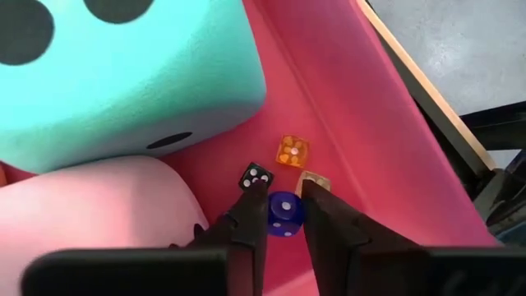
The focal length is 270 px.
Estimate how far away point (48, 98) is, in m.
0.062
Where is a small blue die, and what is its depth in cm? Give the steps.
Position in the image: (285, 205)
Endpoints: (286, 191), (286, 236)
Apparent size = 236 - 191 = 45 px
True size: about 1.6 cm
Depth = focal length * true size / apparent size = 270 * 1.6 / 45 = 9.6 cm
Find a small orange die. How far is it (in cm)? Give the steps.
Position in the image: (292, 152)
Endpoints: (279, 147), (307, 154)
Apparent size = sqrt((307 - 279)^2 + (154 - 147)^2) = 29 px
True size: about 1.4 cm
Depth = focal length * true size / apparent size = 270 * 1.4 / 29 = 13.0 cm
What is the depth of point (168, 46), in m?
0.062
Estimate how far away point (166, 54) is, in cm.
6.2
